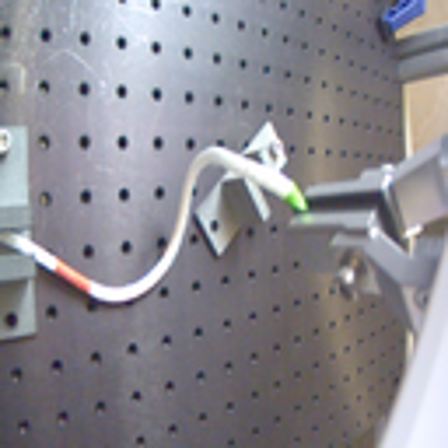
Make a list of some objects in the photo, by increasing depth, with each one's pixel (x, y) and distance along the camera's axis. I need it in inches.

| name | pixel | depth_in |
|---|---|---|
| gray metal bracket | [15, 187] | 7.1 |
| gray metal bracket | [232, 204] | 10.5 |

